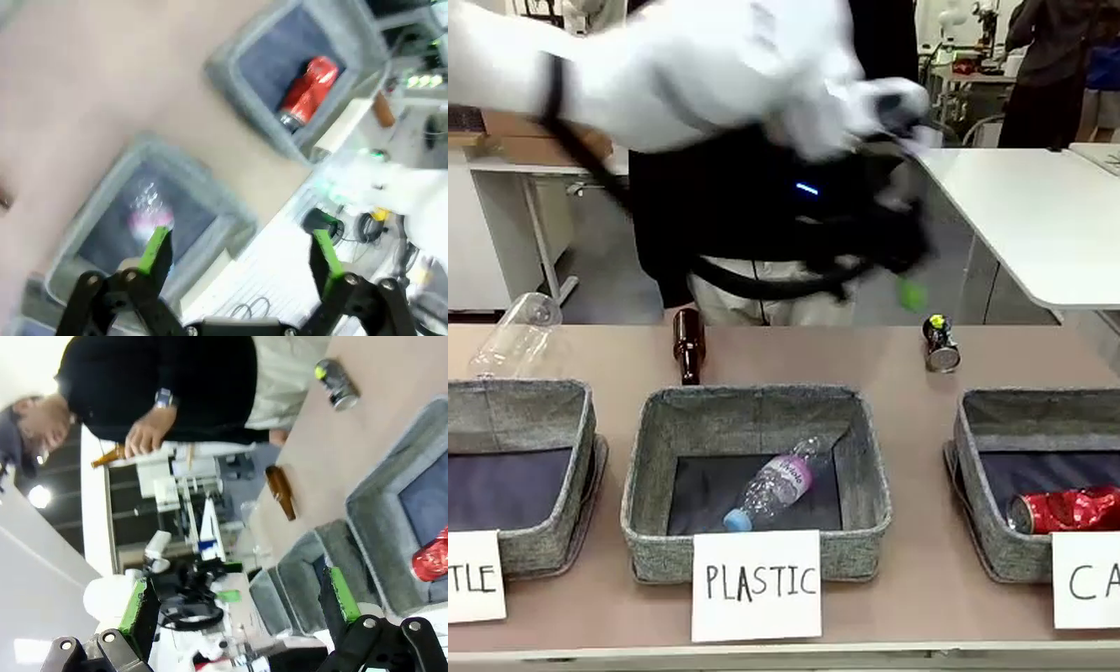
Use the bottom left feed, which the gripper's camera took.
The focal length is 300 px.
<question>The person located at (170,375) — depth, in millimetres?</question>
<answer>700 millimetres.</answer>
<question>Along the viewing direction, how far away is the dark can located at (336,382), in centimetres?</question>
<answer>53 centimetres.</answer>
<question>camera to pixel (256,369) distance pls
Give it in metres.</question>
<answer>0.80 metres.</answer>
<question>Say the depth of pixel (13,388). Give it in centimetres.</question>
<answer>327 centimetres.</answer>
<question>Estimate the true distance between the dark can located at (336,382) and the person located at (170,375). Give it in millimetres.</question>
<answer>396 millimetres.</answer>
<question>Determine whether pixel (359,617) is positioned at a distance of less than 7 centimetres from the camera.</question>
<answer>No.</answer>
